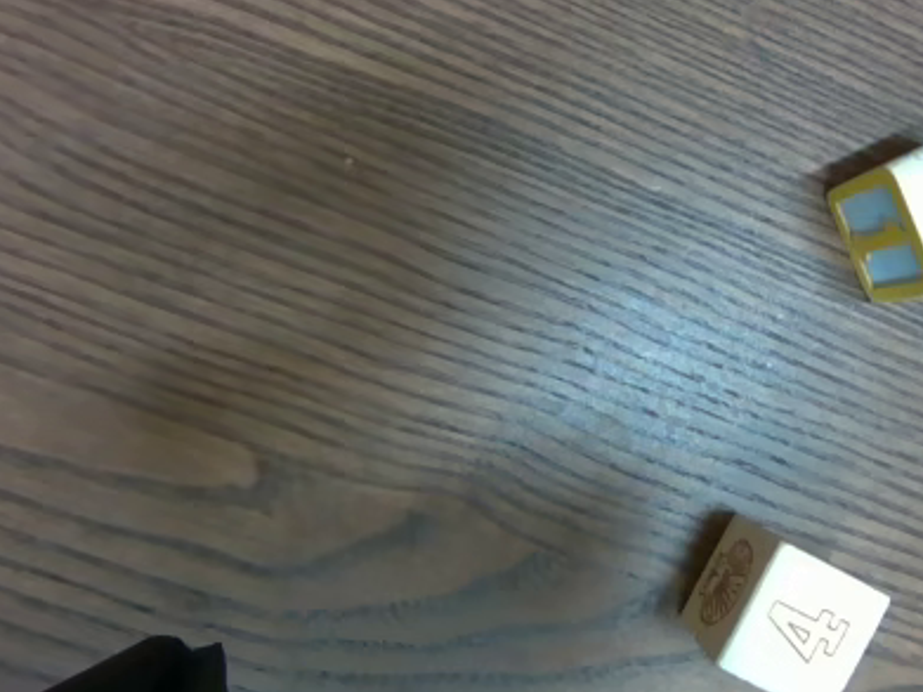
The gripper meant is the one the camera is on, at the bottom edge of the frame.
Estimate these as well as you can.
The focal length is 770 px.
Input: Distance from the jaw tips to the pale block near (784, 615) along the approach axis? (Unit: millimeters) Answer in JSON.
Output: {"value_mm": 57}
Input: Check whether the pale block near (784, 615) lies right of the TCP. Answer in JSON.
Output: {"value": true}
